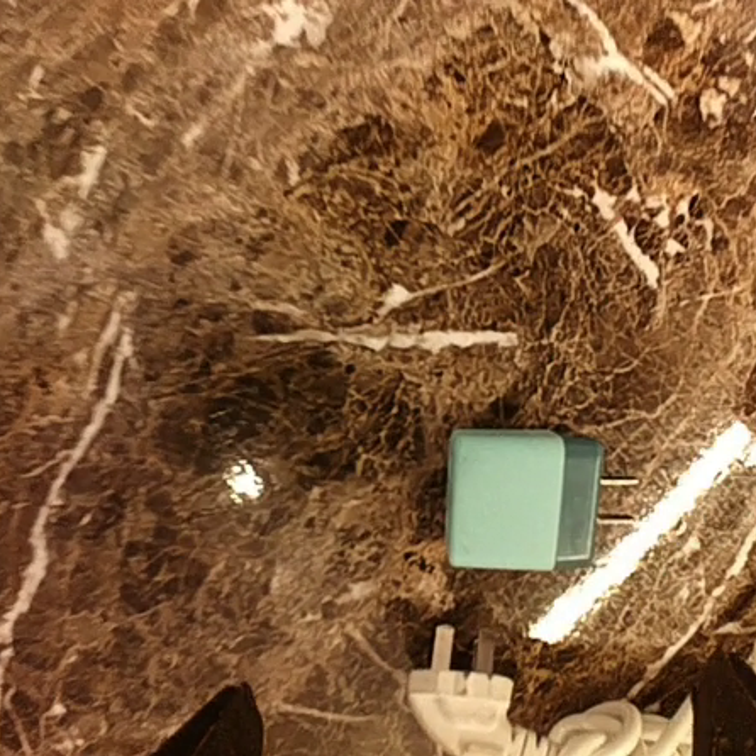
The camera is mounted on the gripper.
is the teal plug thinner than 20 mm across
Return a boolean.
false

